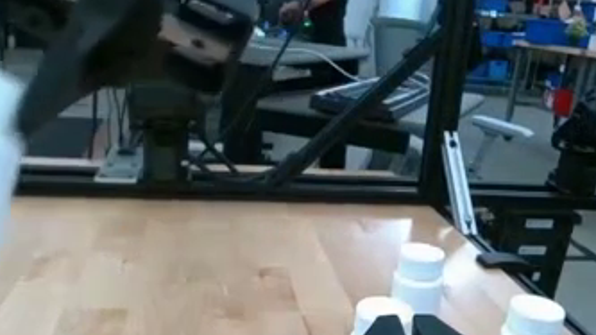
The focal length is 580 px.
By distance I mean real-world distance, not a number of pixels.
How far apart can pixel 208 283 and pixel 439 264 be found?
211mm

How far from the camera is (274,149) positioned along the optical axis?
3.759 feet

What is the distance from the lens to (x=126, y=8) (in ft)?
0.82

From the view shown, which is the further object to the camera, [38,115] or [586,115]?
[586,115]

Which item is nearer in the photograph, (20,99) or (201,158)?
(20,99)

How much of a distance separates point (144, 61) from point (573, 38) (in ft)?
14.62

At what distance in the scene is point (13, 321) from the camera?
0.44 meters

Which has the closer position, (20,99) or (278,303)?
(20,99)

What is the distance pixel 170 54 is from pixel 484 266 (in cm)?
43.5

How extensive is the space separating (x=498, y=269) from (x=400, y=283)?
0.21m

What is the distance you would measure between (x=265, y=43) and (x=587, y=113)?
0.66 m

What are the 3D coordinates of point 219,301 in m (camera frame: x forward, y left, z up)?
(0.490, 0.066, -0.114)

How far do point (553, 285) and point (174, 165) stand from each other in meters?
0.58

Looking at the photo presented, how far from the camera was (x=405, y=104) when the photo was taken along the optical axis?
103.7cm

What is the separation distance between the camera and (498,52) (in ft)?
13.87

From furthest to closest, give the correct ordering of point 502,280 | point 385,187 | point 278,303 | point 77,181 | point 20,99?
point 385,187 > point 77,181 > point 502,280 > point 278,303 > point 20,99

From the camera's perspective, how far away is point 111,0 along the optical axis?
249mm

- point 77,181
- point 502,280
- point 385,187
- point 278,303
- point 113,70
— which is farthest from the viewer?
point 385,187

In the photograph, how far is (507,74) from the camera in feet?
14.24

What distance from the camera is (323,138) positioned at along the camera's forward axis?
77.5 centimetres

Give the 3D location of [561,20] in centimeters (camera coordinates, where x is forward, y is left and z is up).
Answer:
(425.5, -194.7, 108.2)

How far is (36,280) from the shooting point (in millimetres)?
507

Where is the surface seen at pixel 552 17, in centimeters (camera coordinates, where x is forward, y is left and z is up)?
(431.6, -190.5, 112.1)
